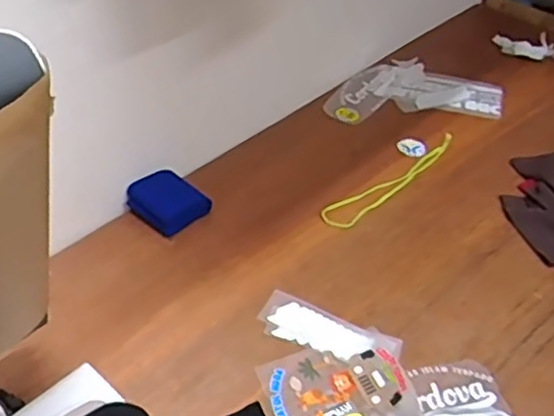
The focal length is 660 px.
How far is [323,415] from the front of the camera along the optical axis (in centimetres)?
90.1

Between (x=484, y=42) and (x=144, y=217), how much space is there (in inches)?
39.92

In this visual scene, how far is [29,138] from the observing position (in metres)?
0.52

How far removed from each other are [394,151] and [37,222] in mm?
860

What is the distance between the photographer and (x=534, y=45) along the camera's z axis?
5.459 feet

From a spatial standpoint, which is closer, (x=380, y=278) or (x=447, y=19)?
(x=380, y=278)

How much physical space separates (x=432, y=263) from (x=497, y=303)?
0.406 ft

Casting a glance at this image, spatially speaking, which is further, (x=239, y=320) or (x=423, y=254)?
(x=423, y=254)

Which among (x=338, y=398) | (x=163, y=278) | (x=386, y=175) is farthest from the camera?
(x=386, y=175)

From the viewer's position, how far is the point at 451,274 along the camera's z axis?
1128 millimetres

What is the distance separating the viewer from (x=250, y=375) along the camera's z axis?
36.89 inches

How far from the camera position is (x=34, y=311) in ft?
2.59

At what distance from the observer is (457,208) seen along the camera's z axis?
3.998 feet

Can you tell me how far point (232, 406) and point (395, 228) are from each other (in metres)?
0.46

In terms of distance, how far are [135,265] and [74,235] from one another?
12.6 centimetres

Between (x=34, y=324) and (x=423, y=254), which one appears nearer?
(x=34, y=324)

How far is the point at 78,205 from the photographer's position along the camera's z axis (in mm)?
1082

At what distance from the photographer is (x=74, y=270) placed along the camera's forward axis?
1042 mm

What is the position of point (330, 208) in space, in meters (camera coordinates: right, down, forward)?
(0.095, 0.001, 1.185)

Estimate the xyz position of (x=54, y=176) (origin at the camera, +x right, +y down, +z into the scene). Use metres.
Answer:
(-0.355, -0.049, 1.041)

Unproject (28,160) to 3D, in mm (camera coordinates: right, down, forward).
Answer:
(-208, -40, 545)

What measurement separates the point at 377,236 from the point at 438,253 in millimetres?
110

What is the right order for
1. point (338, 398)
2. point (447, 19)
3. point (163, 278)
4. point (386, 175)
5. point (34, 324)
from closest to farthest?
point (34, 324), point (338, 398), point (163, 278), point (386, 175), point (447, 19)
